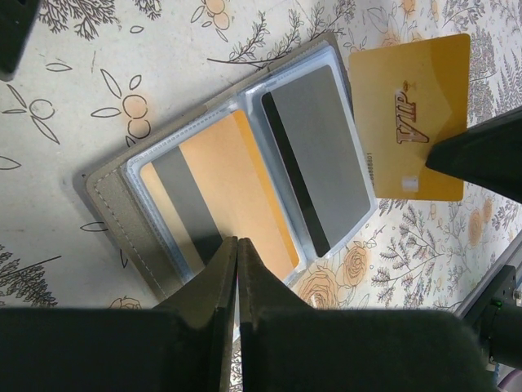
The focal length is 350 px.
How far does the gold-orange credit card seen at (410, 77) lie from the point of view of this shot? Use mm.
171 mm.
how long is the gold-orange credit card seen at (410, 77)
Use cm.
I'd say 8.3 cm.
